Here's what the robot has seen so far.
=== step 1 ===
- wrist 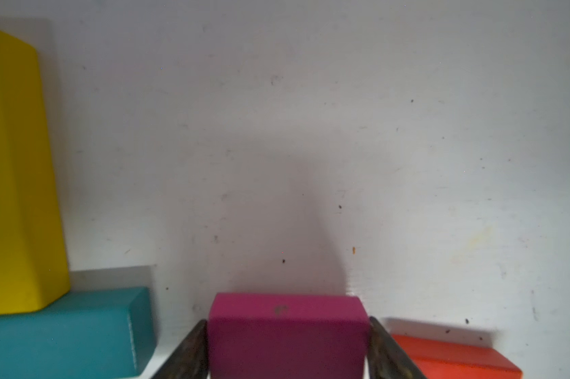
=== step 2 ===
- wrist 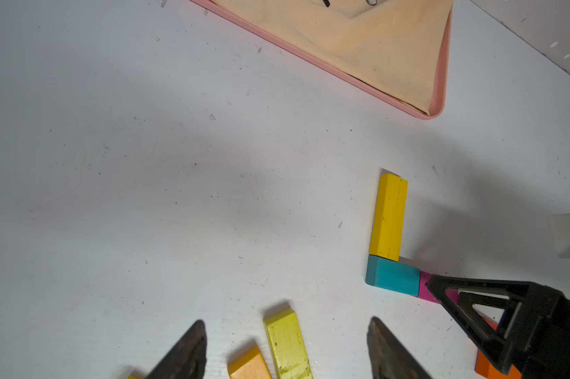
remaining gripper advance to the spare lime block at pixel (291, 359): 5.7cm
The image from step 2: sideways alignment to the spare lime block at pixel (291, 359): right by 0.6cm
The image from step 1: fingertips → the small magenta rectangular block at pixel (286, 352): 1.3cm
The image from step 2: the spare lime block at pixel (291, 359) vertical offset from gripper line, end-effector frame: down by 12.0cm
